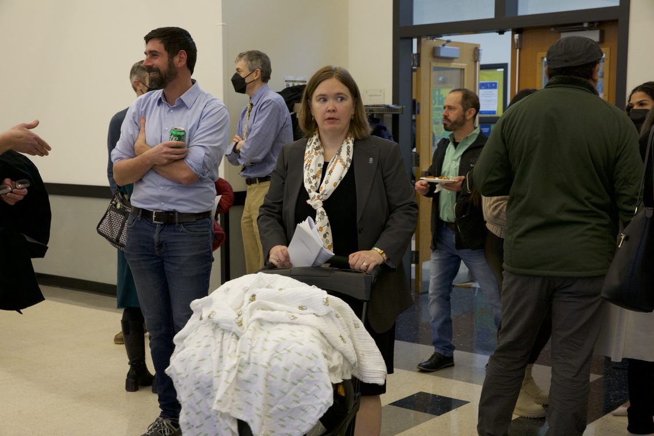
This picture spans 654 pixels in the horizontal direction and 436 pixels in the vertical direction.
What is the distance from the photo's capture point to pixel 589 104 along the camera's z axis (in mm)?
2973

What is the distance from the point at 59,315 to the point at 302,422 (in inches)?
188

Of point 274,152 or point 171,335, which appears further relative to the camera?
point 274,152

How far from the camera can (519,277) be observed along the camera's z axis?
313 centimetres

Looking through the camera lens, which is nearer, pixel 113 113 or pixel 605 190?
pixel 605 190

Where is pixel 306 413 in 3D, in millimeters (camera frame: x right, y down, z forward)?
(-56, 535, 2062)

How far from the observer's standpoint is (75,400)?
427 centimetres

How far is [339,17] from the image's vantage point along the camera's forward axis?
707cm

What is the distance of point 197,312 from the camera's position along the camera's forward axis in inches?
90.7

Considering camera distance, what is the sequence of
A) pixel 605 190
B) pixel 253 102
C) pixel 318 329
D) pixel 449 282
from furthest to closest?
pixel 253 102 → pixel 449 282 → pixel 605 190 → pixel 318 329

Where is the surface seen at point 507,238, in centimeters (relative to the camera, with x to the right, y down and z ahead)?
(77, 8, 320)

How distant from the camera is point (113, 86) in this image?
267 inches

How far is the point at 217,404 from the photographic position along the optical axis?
2.06m

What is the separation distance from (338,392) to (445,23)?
4911mm

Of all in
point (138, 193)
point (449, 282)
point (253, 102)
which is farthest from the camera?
point (253, 102)

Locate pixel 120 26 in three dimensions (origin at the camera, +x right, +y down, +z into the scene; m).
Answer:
(-1.82, -1.69, 6.66)

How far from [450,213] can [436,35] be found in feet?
8.03

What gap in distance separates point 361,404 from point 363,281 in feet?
2.26

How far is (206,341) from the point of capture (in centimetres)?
217

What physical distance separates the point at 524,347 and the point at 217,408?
162cm

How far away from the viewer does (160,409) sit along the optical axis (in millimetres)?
4121

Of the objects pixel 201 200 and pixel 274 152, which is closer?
pixel 201 200

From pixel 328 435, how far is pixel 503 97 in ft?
28.0
